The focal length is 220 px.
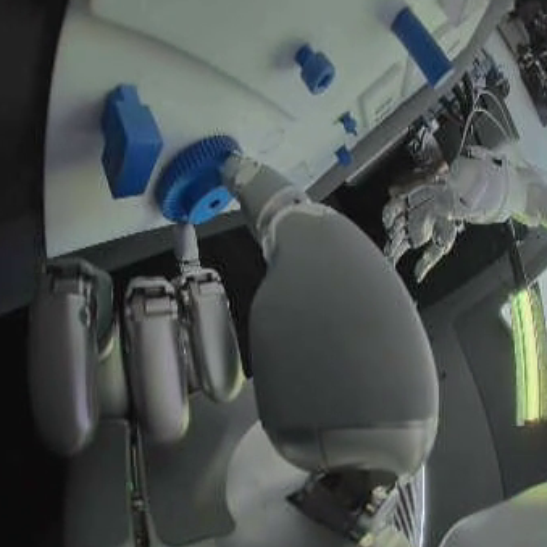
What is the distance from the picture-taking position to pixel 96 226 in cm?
9.7

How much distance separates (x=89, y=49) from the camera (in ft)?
0.11

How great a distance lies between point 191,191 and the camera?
11.3cm

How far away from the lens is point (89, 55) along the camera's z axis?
0.112 ft

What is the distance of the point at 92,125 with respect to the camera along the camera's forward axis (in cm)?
5.2

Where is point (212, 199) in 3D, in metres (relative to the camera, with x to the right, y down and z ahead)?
(-0.037, -0.036, 0.125)

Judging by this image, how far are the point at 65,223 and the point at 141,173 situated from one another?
6.7 cm

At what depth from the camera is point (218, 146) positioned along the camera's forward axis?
10.8cm

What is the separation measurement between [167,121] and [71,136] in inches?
1.60

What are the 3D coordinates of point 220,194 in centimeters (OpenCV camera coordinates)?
(-3.2, -3.9, 12.6)

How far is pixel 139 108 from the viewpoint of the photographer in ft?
0.17

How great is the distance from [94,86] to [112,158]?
21 mm

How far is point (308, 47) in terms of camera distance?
0.07m

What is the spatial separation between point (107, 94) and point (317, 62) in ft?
0.26

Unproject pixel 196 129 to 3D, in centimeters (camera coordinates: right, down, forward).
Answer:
(-3.8, -5.8, 9.5)

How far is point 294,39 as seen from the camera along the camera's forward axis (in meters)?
0.07
